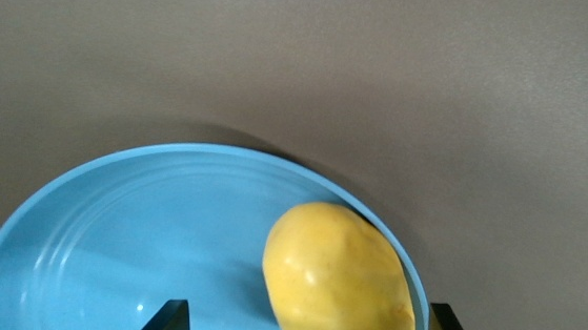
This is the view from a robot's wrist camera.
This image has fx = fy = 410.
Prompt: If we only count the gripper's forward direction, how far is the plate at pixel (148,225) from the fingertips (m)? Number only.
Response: 0.025

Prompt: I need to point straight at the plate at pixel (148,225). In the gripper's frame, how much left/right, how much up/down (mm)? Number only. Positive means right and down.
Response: -76, -29

